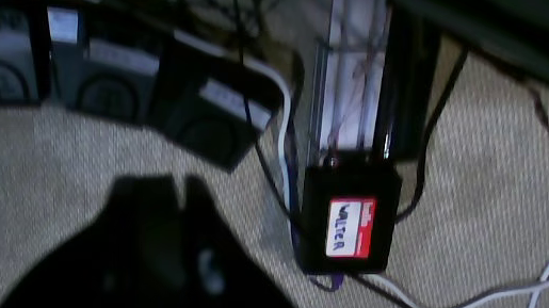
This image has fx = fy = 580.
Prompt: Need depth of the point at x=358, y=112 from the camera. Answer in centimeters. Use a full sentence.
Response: From the lens, the point at x=358, y=112 is about 70.9 cm away.

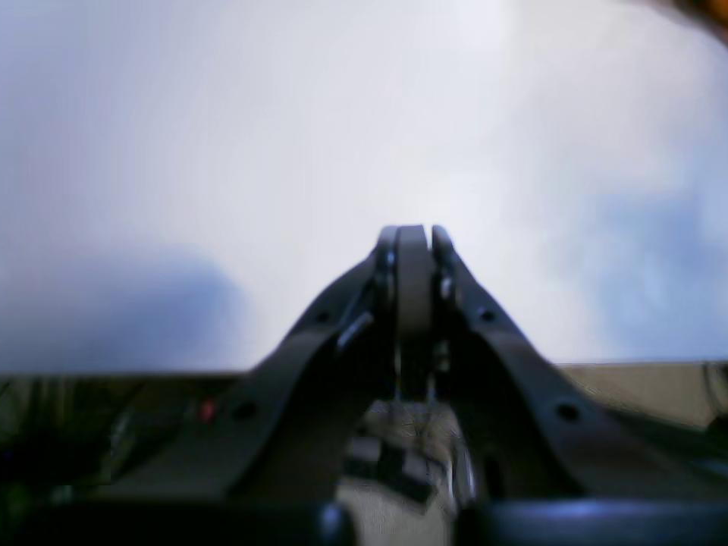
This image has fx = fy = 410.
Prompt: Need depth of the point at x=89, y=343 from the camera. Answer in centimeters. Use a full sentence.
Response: From the lens, the point at x=89, y=343 is about 20.2 cm away.

